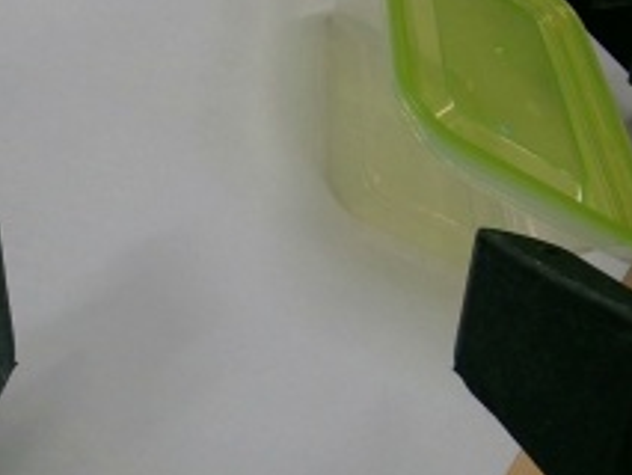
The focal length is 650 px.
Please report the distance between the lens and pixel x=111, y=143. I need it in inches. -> 7.3 inches
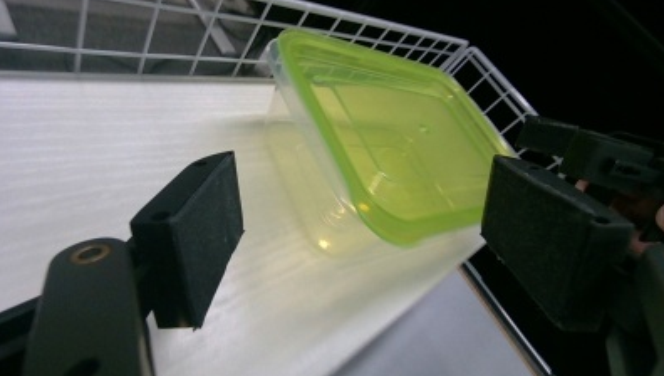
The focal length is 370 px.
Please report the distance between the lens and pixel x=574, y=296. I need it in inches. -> 3.0 inches
